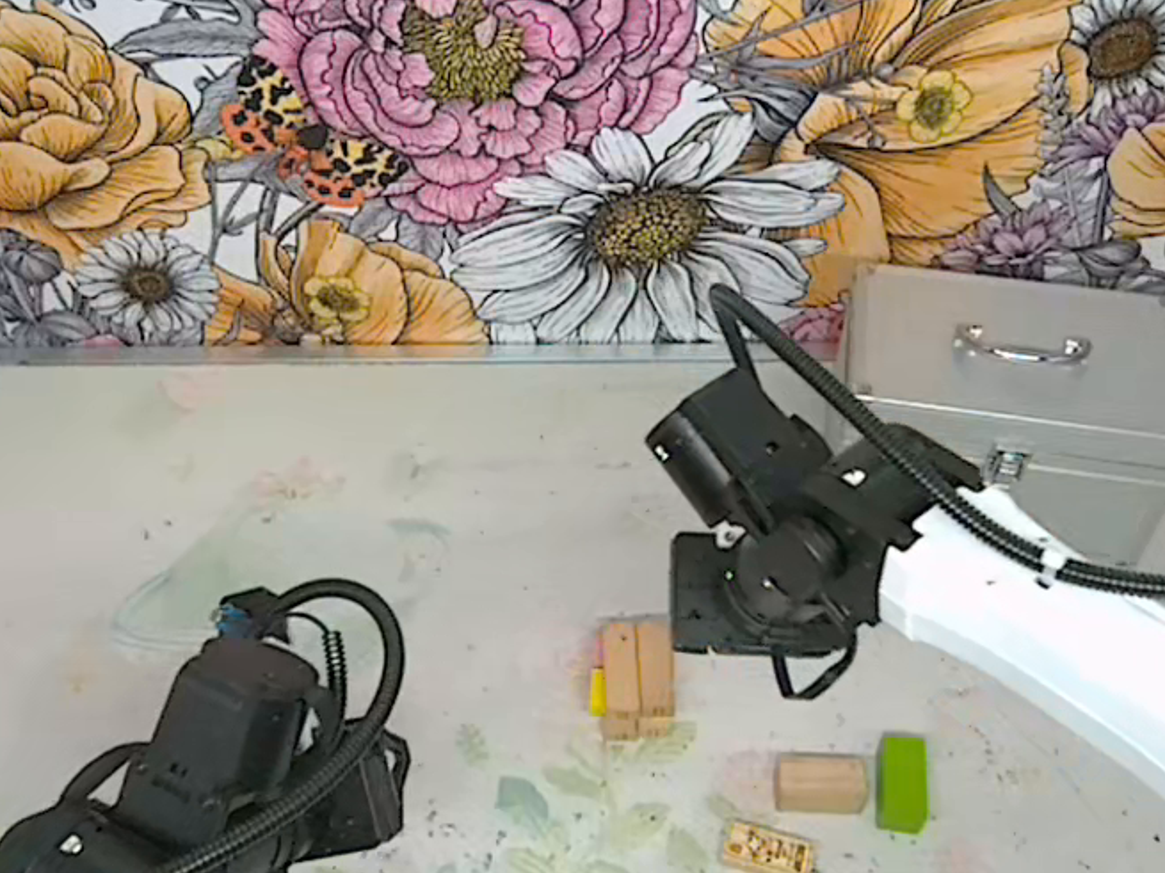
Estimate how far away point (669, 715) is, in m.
0.970
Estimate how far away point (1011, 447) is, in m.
1.001
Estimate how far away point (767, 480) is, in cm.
65.7
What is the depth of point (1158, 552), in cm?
105.9
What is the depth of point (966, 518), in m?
0.561
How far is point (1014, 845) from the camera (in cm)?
93.7
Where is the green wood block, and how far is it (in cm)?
(904, 767), 94.5 cm
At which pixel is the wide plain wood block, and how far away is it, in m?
(806, 783), 0.935 m
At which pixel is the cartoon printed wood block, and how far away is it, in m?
(771, 854), 0.917 m
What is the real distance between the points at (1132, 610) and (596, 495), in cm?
63.2
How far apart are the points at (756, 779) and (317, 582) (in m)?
0.424
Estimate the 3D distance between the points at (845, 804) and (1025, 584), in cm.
43.3
